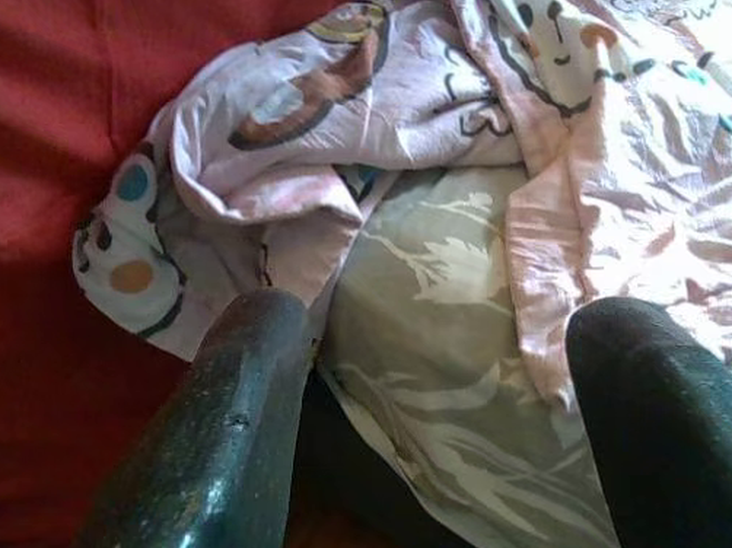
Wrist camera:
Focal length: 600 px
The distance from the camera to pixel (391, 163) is 0.456 m.
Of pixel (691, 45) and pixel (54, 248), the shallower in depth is pixel (54, 248).
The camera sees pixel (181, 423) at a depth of 0.063 m.
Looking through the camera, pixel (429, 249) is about 0.445 m away.
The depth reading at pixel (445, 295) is 0.428 m.
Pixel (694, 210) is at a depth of 0.446 m.
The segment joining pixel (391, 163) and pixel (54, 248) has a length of 0.255 m.
